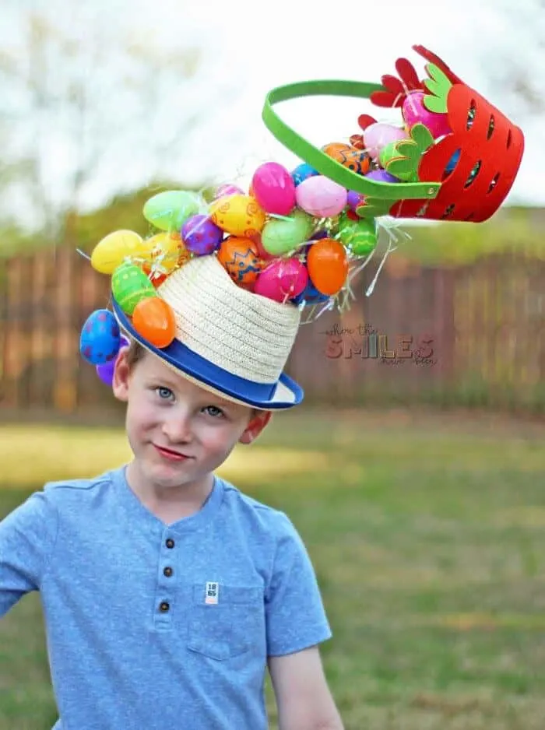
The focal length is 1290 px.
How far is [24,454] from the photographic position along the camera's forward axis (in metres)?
9.22

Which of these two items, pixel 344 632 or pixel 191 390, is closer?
pixel 191 390

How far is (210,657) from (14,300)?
36.9 feet

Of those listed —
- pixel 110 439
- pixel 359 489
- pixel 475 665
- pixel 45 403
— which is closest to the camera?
pixel 475 665

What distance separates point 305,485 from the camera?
791cm

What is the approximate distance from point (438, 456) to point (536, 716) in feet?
19.7

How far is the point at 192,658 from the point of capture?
2344 mm

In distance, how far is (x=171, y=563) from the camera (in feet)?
7.74

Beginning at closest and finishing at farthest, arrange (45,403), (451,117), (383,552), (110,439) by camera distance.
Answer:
(451,117)
(383,552)
(110,439)
(45,403)

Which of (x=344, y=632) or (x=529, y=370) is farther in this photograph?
(x=529, y=370)

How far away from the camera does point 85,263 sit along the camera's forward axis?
1310cm

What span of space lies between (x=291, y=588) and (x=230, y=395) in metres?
0.43

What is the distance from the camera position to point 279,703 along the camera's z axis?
2480mm

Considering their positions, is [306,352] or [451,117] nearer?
[451,117]

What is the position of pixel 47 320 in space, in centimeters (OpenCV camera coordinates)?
(-231, -46, 1327)

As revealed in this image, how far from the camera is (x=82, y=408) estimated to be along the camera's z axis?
13.3m

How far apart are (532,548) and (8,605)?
14.1ft

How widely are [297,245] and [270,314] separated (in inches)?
5.3

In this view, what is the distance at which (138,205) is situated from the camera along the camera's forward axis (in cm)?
1208

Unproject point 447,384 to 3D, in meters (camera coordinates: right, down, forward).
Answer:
(1.56, 0.17, 11.55)

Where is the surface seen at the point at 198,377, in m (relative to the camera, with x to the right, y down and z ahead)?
(-0.13, 0.02, 2.29)

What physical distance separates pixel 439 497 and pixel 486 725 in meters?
4.06

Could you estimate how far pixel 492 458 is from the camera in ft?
32.0
